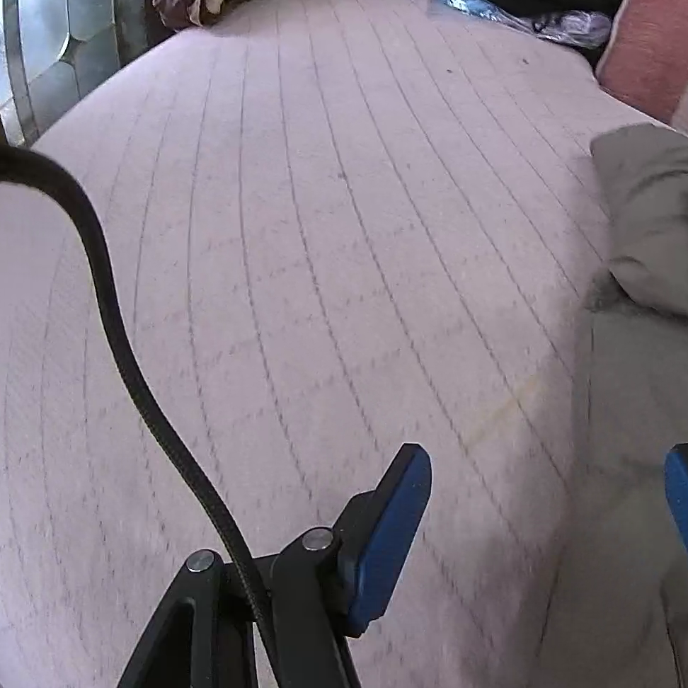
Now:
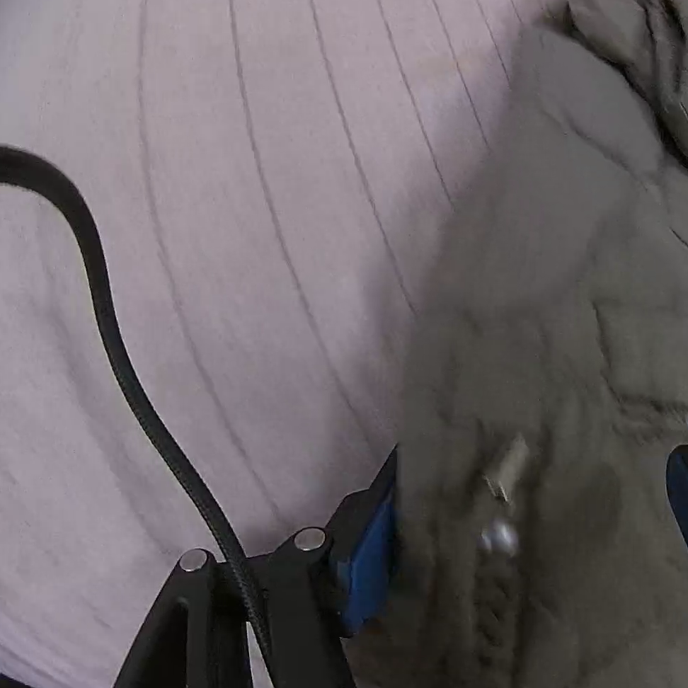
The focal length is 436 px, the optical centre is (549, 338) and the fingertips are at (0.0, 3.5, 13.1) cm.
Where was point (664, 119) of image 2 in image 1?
out of view
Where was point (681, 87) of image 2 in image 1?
out of view
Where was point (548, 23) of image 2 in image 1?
[598, 300]
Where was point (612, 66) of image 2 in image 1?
[679, 321]
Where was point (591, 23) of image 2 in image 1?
[640, 288]
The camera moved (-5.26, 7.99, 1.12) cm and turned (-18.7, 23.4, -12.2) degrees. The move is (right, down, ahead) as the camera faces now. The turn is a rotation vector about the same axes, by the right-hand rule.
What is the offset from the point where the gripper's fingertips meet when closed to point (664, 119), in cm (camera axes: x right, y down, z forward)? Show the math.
In image 1: out of view, so can't triangulate
Estimated depth ≈ 23.4 cm
Right of the camera ≈ 7.0 cm
Down from the camera ≈ -13.2 cm
From the fingertips = (right, down, depth) - fingertips = (7.0, -13.2, 23.4) - (0.0, 3.5, 13.1) = (7.0, -16.7, 10.3) cm
Is that point where the fingertips would close? no
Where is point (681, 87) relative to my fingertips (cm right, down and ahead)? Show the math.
In image 1: out of view, so can't triangulate
Estimated depth ≈ 22.5 cm
Right of the camera ≈ 8.0 cm
Down from the camera ≈ -15.3 cm
From the fingertips = (right, down, depth) - fingertips = (8.0, -15.3, 22.5) - (0.0, 3.5, 13.1) = (8.0, -18.8, 9.4) cm
Is that point where the fingertips would close? no
